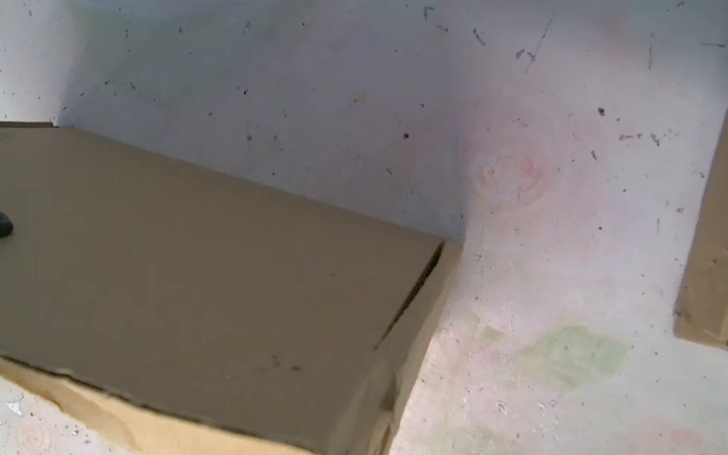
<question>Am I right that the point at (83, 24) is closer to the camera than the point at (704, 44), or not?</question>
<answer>No.</answer>
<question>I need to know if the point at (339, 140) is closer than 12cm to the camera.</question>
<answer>No.</answer>
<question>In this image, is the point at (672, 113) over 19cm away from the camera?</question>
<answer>Yes.</answer>
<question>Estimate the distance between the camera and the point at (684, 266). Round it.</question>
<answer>25cm.</answer>
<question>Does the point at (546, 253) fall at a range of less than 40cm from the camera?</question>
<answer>Yes.</answer>
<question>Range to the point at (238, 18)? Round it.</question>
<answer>30cm.</answer>
